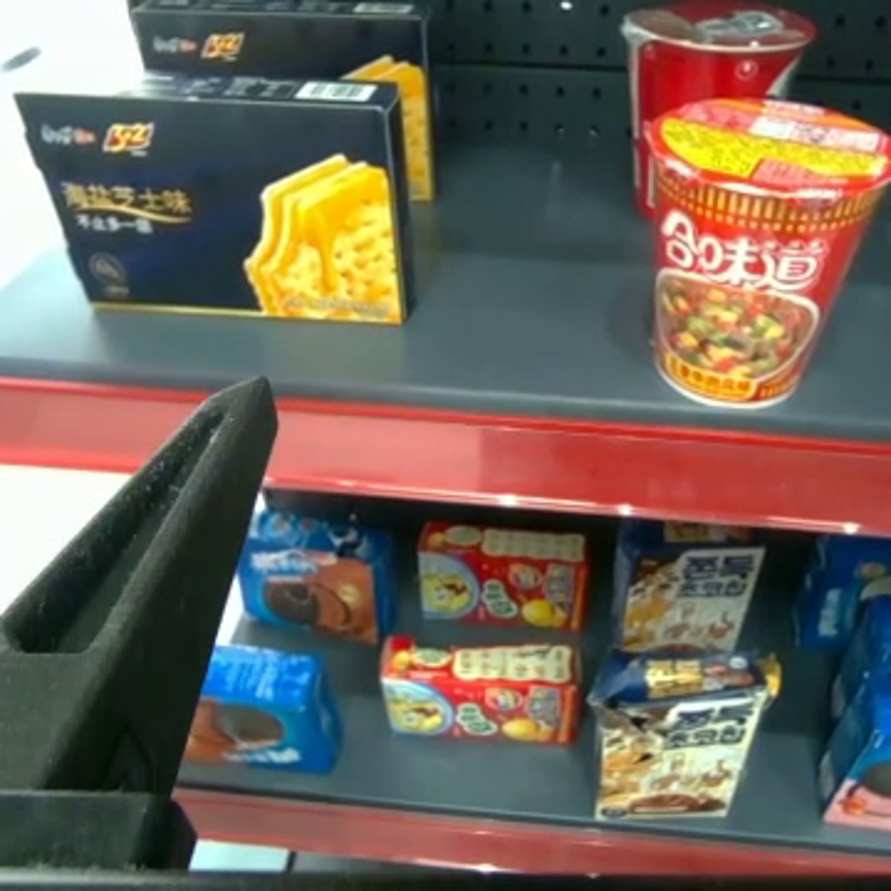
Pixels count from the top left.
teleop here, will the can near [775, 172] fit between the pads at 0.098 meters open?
Yes.
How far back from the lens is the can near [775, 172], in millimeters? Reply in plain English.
The z-distance from the camera to the can near [775, 172] is 278 millimeters.
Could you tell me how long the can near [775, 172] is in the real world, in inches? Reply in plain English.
Based on the photo, the length of the can near [775, 172] is estimated at 4.7 inches.
